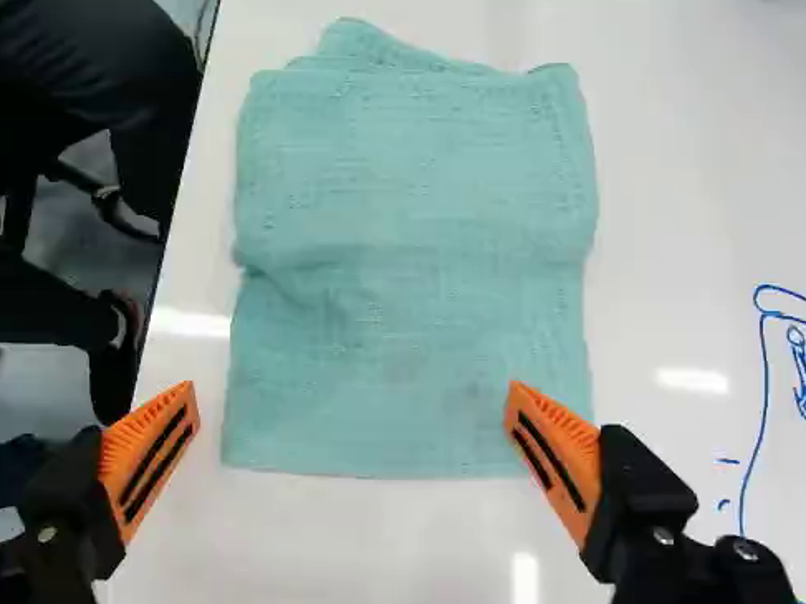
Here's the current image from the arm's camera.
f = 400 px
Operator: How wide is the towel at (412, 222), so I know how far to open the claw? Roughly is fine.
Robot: 18 centimeters
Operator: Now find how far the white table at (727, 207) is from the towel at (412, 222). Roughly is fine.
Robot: 21 centimeters
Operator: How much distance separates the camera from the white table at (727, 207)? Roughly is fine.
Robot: 24 centimeters
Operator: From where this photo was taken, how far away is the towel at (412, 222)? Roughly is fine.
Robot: 19 centimeters
